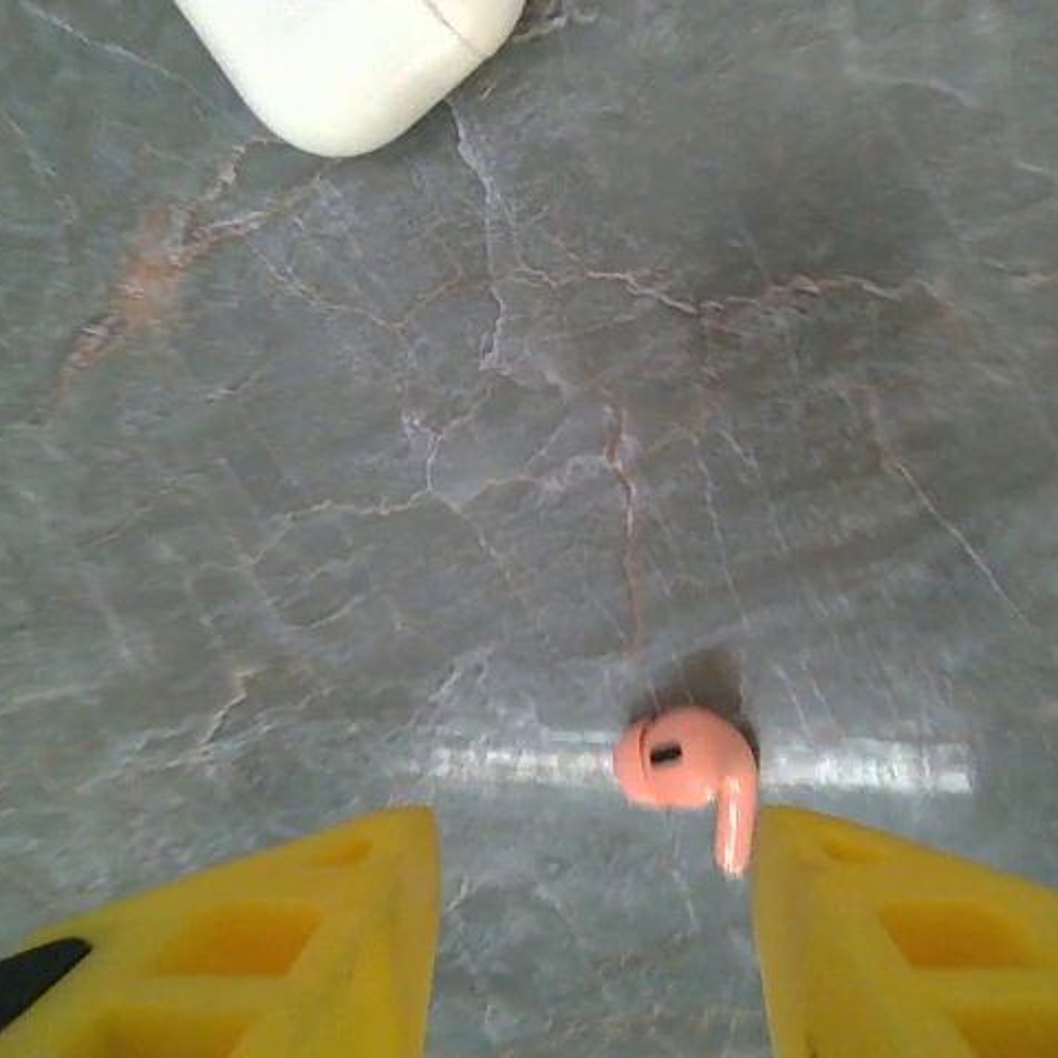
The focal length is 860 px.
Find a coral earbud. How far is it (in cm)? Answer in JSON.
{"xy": [684, 759], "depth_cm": 13.1}
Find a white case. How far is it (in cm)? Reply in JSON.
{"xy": [342, 76], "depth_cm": 11.0}
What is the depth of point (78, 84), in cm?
13.6
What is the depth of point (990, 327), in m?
0.12
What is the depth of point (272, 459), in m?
0.15
